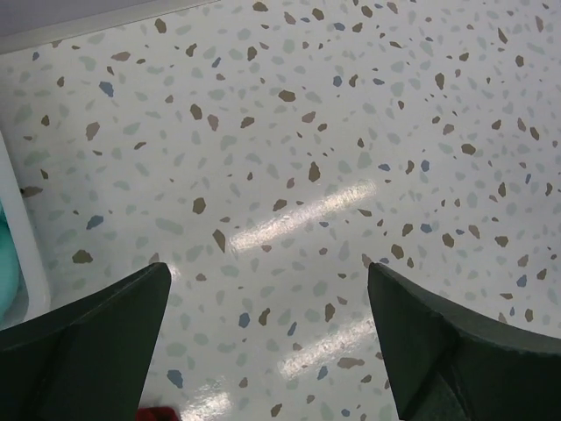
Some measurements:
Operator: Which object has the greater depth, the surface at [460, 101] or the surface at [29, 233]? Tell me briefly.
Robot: The surface at [460, 101] is deeper.
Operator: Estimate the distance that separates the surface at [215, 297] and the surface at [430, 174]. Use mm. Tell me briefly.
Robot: Around 307 mm.
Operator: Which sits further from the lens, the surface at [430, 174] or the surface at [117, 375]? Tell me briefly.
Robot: That's the surface at [430, 174].
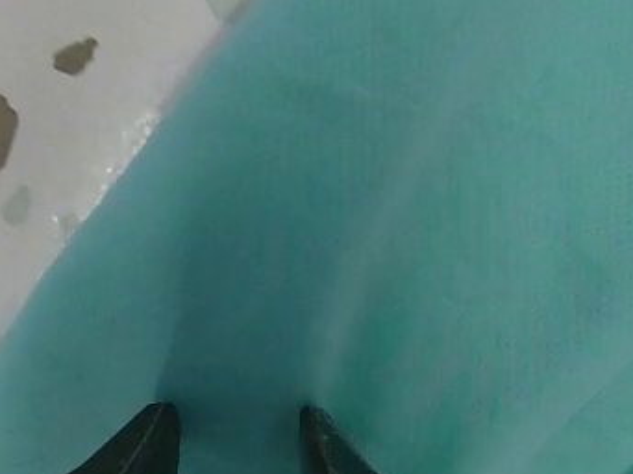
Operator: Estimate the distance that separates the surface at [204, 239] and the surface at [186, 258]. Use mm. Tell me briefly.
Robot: Around 5 mm.
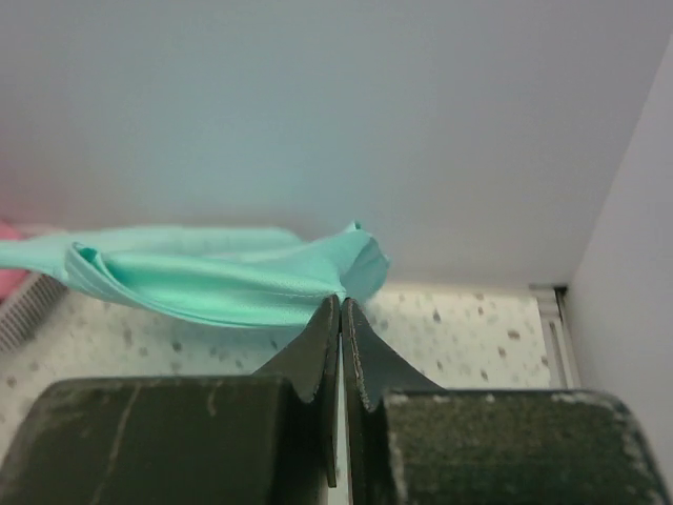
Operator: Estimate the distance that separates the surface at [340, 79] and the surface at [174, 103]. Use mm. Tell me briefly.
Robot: Around 244 mm.
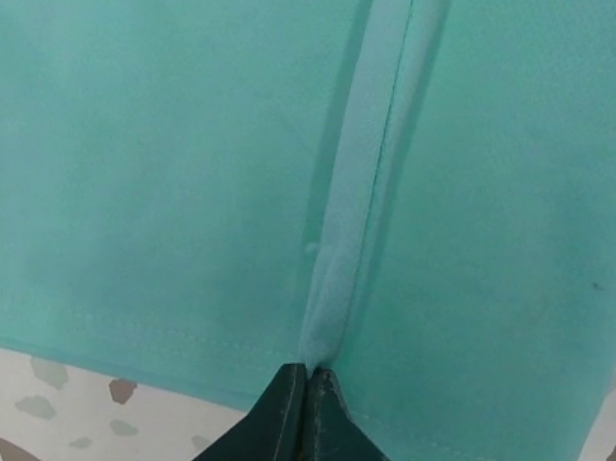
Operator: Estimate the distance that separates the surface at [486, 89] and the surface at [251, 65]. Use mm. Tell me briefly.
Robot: Around 65 mm.
